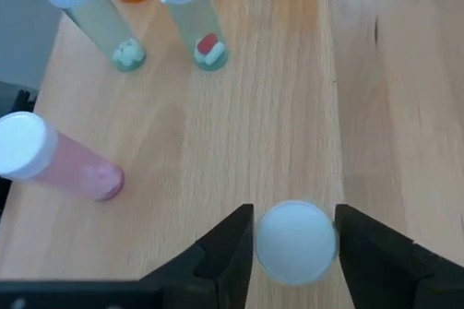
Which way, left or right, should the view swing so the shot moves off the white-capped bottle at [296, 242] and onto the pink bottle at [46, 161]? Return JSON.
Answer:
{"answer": "left"}
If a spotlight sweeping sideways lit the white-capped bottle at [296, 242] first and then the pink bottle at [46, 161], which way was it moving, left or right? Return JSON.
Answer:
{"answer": "left"}
